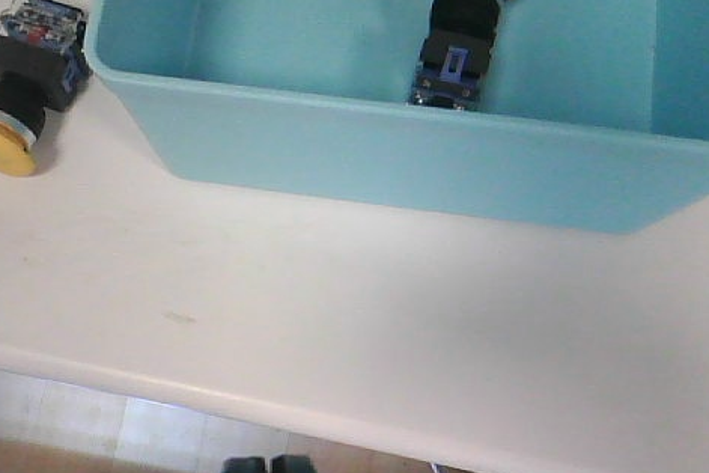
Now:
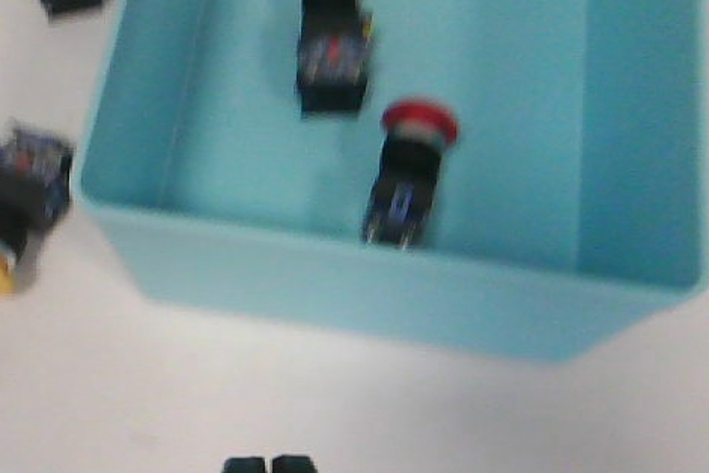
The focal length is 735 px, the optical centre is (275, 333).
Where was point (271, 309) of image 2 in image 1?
[308, 186]
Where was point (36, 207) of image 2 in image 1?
[53, 80]
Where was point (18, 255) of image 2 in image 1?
[37, 132]
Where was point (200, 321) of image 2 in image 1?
[233, 200]
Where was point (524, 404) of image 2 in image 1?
[580, 283]
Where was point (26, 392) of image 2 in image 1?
[56, 278]
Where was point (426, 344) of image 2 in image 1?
[476, 220]
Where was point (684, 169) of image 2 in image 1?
out of view
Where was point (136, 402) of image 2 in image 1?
[169, 288]
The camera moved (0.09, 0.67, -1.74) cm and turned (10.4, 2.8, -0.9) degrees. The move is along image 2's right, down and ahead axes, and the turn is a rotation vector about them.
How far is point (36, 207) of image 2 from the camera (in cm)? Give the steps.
Match in image 1: (53, 80)
Lens distortion: small
With the camera's turn undone = (53, 80) rotated by (-10.4, -2.8, 0.9) degrees = (27, 216)
Parallax in x = 27 - 36 = -9 px, too small to triangulate
Depth by eye: about 36.4 cm
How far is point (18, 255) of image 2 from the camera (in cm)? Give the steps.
Match in image 1: (37, 132)
Lens distortion: small
With the camera's turn undone = (37, 132) rotated by (-10.4, -2.8, 0.9) degrees = (7, 264)
Parallax in x = 7 - 18 = -11 px
Pixels from centre = 7 - 275 = -268 px
Depth = (focal length * move right - pixels from centre * move ahead) / parallax = (735 * 0.09 - (-268) * (-1.74)) / (-11) = (66.15 - 466.32) / (-11) = -400.17 / (-11) = 36.4 cm
